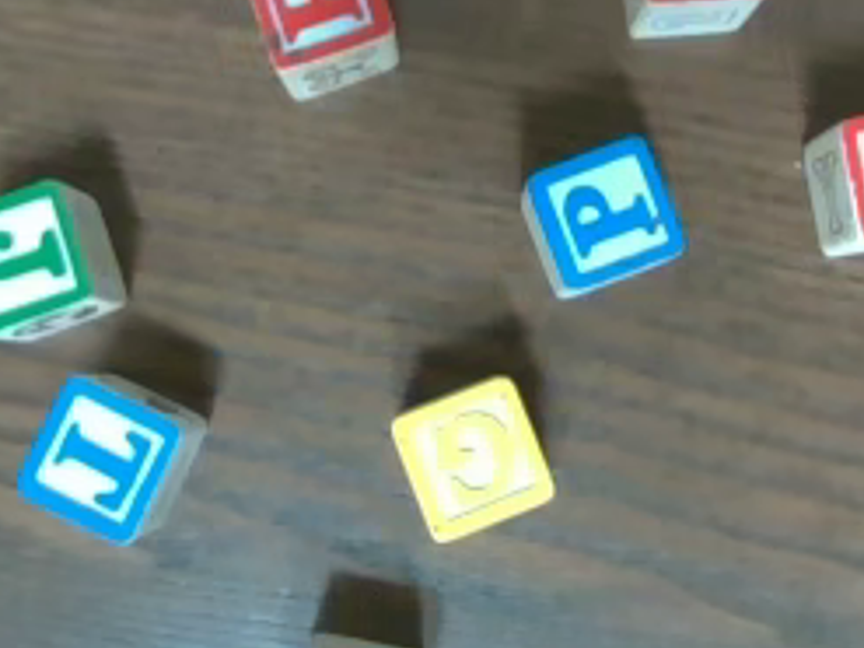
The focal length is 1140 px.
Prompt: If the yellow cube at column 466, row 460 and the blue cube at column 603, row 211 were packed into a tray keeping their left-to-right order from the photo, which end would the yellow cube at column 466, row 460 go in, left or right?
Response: left

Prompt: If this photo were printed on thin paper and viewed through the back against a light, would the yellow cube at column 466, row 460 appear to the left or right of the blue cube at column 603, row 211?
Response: right

